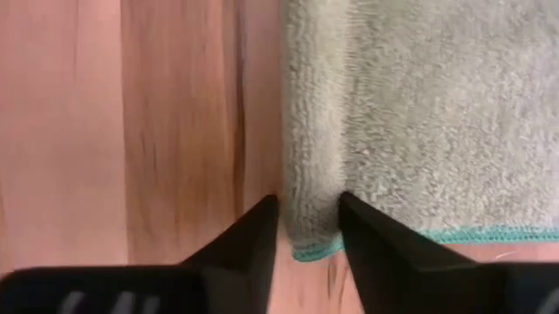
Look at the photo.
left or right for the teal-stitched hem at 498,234 right
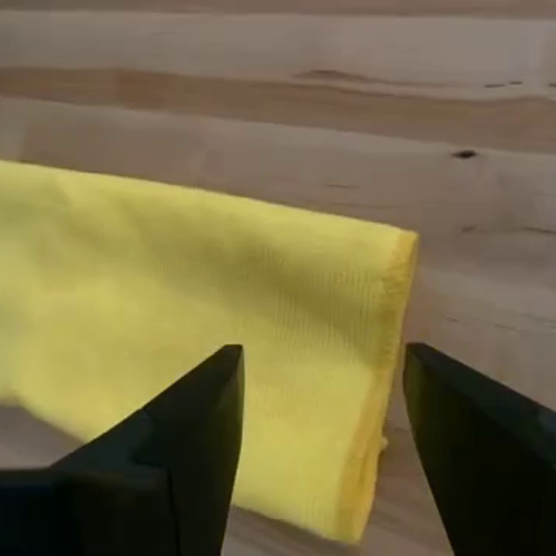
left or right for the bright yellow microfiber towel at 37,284 left
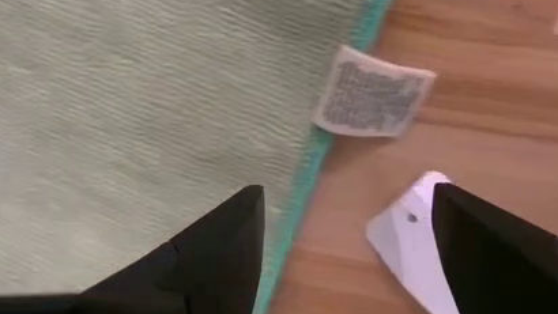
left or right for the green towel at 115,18 left
